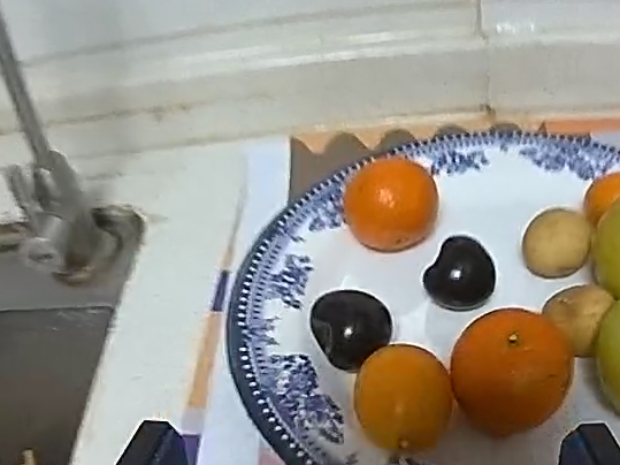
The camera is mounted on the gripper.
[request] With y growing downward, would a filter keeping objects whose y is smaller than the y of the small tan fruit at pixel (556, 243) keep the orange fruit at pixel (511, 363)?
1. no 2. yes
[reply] 1.
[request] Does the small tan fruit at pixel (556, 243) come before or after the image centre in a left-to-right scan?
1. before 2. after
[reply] 2.
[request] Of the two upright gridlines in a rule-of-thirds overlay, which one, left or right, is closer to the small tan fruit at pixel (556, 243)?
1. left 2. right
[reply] 2.
